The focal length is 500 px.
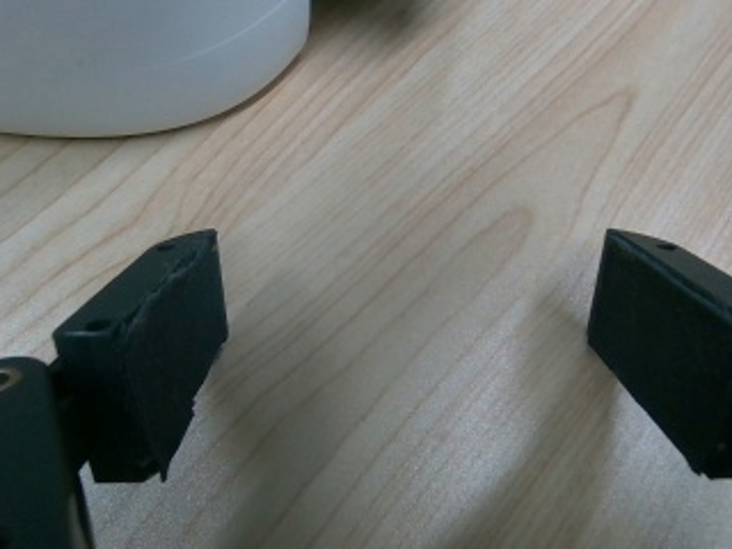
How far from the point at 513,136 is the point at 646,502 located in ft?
0.282

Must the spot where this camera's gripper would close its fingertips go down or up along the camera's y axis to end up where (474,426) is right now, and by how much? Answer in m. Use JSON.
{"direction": "down", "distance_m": 0.023}

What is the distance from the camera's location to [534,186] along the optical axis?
0.119 metres

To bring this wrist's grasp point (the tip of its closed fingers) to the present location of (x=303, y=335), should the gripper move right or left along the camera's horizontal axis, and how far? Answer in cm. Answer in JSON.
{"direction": "left", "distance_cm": 2.5}

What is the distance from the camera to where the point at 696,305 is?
64 millimetres

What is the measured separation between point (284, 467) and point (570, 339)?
0.207 ft

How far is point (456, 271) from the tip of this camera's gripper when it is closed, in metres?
0.011

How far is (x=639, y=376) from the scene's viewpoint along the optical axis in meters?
0.076

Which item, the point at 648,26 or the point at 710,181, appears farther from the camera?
the point at 648,26

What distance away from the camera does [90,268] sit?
0.364 feet

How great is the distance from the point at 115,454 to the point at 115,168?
7.8cm

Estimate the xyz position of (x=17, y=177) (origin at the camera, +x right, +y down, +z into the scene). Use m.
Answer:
(-0.085, -0.024, 0.121)

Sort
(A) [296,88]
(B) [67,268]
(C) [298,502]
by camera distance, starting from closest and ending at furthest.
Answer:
(C) [298,502] → (B) [67,268] → (A) [296,88]

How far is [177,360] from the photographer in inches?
3.11

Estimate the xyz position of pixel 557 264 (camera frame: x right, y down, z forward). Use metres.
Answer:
(0.043, -0.002, 0.110)

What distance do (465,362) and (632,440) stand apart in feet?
0.114

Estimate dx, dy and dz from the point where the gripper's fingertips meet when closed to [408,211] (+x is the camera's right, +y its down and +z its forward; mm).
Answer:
(-2, -21, 4)

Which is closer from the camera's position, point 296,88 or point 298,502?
point 298,502

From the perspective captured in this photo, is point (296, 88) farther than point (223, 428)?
Yes

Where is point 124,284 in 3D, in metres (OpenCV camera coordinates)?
(-0.037, 0.002, 0.076)

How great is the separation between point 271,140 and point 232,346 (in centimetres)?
5.3

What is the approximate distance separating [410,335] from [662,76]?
103 mm

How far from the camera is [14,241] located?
0.374ft

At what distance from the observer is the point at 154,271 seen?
8.0 cm

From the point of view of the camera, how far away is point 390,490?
0.091 meters

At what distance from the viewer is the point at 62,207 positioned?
0.118 meters

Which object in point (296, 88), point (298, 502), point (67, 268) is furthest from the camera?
point (296, 88)
